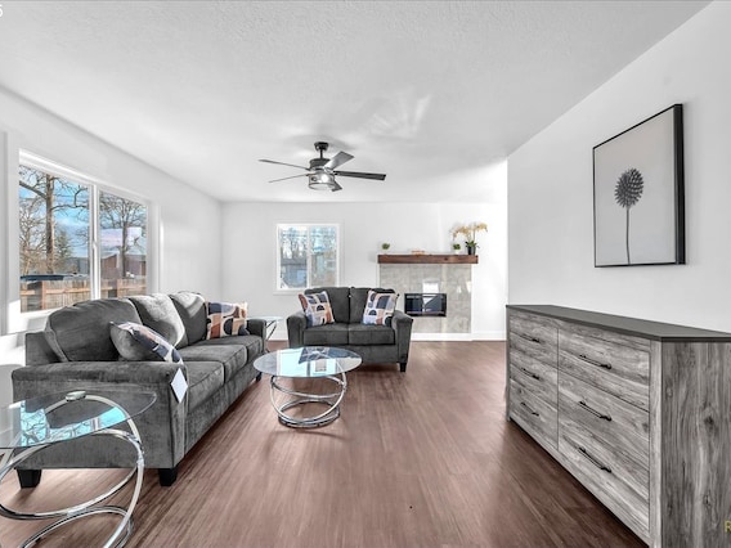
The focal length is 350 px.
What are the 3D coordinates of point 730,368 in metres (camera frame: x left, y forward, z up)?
(-1.51, 1.49, -0.39)

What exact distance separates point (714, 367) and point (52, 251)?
444 cm

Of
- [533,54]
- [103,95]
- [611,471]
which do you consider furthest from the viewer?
[103,95]

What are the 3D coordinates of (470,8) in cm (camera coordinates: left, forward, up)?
(-50, 170, 128)

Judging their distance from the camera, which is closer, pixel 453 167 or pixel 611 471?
pixel 611 471

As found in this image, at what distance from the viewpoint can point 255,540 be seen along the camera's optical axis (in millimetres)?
1564

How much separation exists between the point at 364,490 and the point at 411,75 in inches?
99.4

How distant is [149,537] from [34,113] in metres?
3.07

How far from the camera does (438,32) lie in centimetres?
186

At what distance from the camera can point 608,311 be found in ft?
7.81

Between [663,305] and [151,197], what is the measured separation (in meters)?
4.93

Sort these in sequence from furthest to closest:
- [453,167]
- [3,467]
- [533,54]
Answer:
[453,167] → [533,54] → [3,467]

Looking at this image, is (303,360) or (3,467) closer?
(3,467)

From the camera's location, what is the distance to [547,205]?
124 inches

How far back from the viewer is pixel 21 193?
2.65 m

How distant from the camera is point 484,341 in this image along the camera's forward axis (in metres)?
6.34

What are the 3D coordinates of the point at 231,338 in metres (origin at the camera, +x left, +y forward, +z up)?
(1.41, 3.60, -0.68)

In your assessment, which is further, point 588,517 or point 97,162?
point 97,162

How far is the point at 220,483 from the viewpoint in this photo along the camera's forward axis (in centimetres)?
199

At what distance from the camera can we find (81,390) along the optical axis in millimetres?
1833

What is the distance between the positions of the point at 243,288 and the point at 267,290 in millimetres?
434

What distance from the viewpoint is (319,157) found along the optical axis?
3.58 meters

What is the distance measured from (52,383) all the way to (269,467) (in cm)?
133
